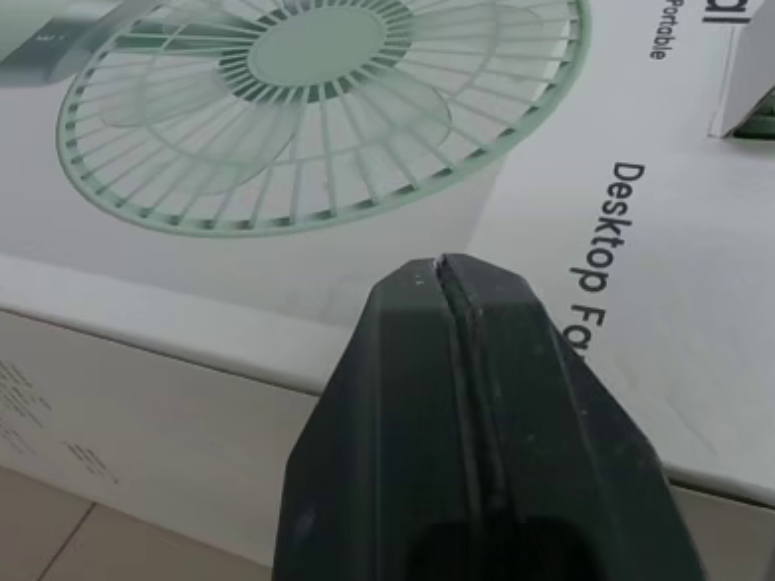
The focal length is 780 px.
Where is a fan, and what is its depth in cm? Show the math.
Location: (332, 78)
Endpoints: (61, 160), (584, 0)
Span in pixels = √((584 − 61)² + (160 − 0)²) = 547 px
True span ≈ 11.0 cm
Distance = focal length × true span ÷ span in pixels = 780 × 11.0 ÷ 547 = 15.7 cm
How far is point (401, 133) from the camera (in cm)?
14.2
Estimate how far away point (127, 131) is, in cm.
15.8
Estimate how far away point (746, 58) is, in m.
0.136
